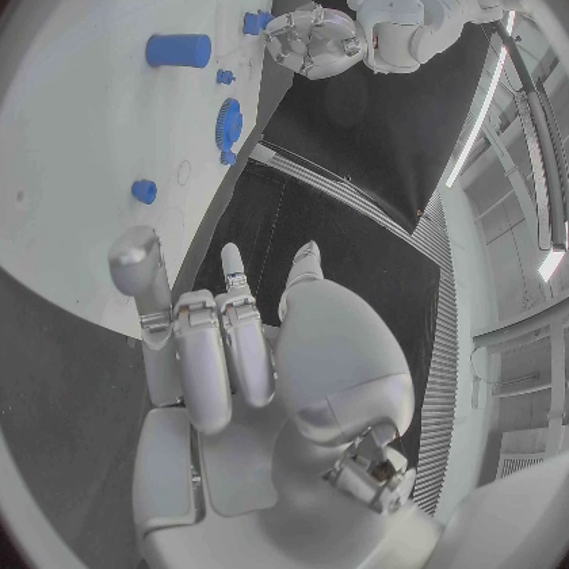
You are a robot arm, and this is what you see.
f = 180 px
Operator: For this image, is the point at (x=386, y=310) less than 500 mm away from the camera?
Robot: No
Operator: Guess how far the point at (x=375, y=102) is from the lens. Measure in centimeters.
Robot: 60.0 cm
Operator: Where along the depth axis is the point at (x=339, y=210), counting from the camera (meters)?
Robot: 0.895 m
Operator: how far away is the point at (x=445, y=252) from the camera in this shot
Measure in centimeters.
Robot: 100.6 cm
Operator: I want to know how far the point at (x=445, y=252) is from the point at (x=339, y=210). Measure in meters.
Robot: 0.897 m
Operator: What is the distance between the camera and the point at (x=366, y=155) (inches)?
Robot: 30.0 in
